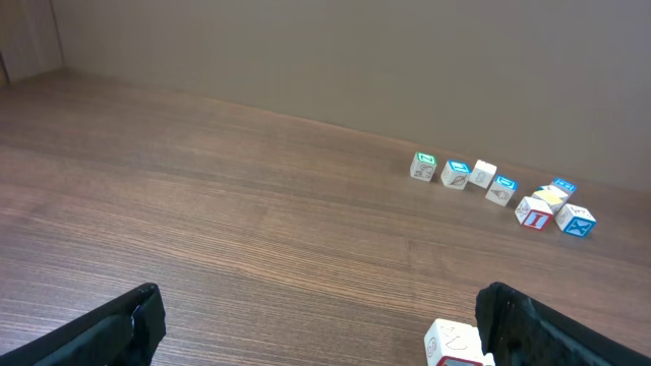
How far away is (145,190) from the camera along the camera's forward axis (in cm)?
36.3

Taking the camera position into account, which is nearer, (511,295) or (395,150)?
(511,295)

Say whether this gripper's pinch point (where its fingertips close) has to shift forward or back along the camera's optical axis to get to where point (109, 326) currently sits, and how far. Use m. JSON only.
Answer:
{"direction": "back", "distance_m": 0.024}

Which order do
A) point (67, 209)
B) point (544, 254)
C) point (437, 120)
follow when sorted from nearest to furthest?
point (67, 209)
point (544, 254)
point (437, 120)

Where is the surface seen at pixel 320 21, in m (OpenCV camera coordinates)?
(-0.011, -0.262, 0.532)

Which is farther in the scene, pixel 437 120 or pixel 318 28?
pixel 437 120

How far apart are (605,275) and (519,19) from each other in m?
0.377

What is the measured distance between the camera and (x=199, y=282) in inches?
10.87

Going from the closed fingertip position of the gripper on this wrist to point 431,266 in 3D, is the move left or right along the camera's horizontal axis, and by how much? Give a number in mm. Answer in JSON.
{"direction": "right", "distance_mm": 111}

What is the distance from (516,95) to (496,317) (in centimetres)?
57.1

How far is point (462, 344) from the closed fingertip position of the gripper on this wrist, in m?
0.199

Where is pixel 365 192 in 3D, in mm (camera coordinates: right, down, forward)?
(51, 11, 443)

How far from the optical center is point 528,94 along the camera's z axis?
0.551m

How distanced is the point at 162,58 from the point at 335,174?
394 millimetres

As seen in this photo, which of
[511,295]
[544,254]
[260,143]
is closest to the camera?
[511,295]

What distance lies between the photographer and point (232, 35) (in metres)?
0.557

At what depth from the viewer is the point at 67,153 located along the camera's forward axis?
0.394 m

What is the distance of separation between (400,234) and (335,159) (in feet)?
0.567

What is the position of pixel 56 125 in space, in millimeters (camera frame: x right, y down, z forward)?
(-366, -79, 441)

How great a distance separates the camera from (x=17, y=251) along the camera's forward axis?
0.885ft

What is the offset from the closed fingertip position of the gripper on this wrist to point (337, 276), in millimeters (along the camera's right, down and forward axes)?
(10, 53, 217)

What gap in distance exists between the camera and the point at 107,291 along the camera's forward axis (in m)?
0.254

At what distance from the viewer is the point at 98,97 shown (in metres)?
0.532

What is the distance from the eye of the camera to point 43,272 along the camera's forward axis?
0.257 meters

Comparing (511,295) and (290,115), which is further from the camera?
(290,115)

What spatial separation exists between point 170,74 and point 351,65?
0.333m

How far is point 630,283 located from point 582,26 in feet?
1.218
